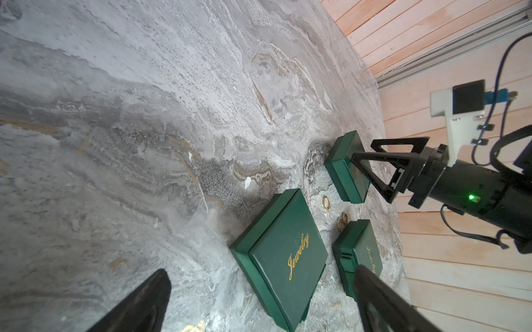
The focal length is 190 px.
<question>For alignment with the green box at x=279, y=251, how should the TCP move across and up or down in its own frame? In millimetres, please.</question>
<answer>right 15mm, then down 39mm</answer>
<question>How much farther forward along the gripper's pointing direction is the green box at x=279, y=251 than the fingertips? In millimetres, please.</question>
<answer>47mm</answer>
